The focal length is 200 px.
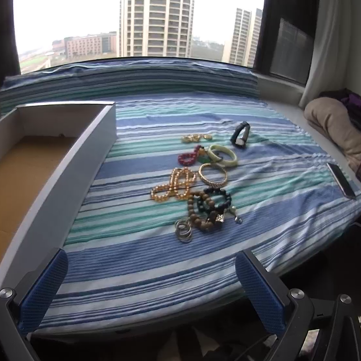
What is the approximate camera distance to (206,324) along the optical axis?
311 mm

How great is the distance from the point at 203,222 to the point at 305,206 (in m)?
0.276

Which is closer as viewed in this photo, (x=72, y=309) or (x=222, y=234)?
(x=72, y=309)

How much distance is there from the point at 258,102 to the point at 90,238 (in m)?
0.969

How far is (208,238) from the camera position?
0.316 metres

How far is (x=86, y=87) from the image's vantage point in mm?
646

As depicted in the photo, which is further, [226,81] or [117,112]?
[226,81]

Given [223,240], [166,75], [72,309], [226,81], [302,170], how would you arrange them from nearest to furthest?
1. [72,309]
2. [223,240]
3. [302,170]
4. [166,75]
5. [226,81]

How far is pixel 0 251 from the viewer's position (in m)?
0.214

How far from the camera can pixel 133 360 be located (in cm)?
23.3

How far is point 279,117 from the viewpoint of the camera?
2.655 feet

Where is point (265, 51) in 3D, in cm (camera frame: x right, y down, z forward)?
(54.6, -77.5, 94.3)

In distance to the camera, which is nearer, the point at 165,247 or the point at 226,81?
the point at 165,247

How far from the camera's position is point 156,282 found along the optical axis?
24.9 centimetres

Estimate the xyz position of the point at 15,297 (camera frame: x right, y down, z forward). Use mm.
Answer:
(-65, 48, 50)

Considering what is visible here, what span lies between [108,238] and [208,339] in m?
0.268

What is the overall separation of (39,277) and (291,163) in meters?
0.621

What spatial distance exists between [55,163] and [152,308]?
364 millimetres

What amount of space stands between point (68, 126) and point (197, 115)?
407mm

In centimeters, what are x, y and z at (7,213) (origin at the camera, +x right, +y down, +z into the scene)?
(-32.3, 5.8, 26.9)

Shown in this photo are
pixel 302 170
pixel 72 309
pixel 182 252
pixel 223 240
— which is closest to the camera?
pixel 72 309

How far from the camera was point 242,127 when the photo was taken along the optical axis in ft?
1.671

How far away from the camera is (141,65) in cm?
69.5
